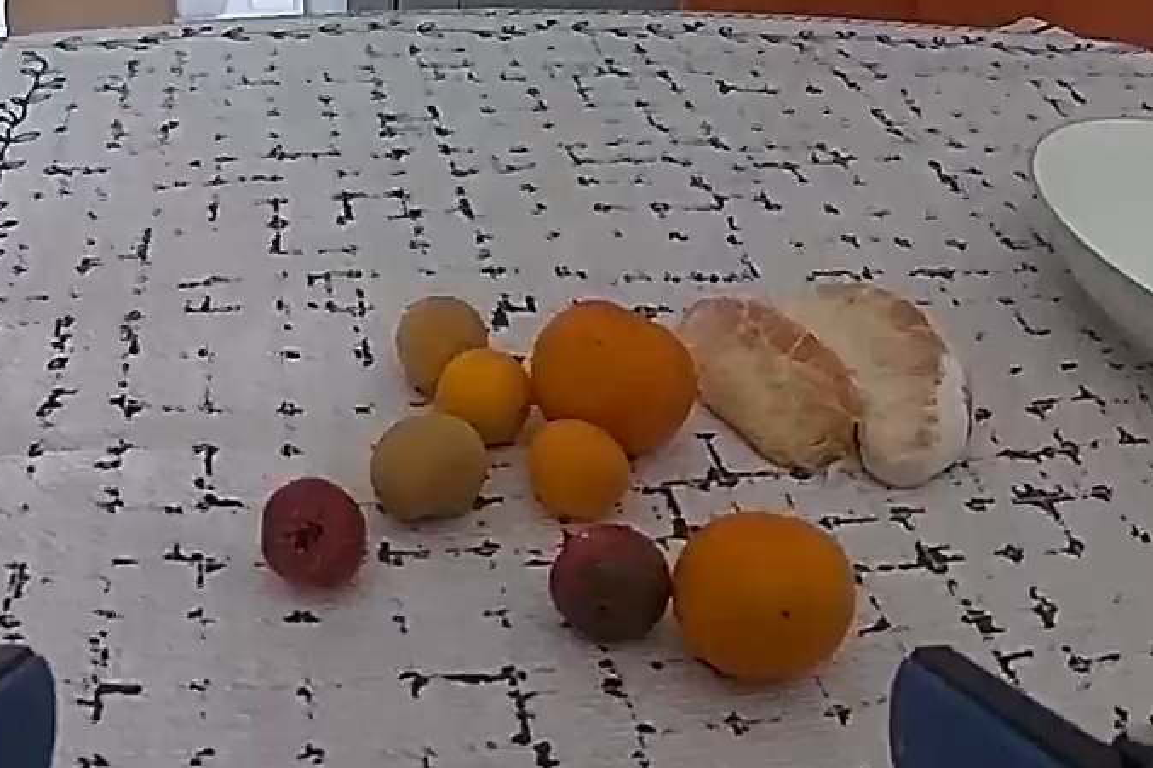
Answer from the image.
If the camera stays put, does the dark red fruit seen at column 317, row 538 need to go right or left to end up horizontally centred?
right
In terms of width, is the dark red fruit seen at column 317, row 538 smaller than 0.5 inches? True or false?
false
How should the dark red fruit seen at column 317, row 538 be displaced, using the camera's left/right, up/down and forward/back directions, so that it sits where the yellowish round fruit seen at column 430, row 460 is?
1.0 inches right / 0.6 inches up / 0.8 inches forward
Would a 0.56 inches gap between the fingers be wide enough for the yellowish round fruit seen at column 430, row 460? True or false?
false
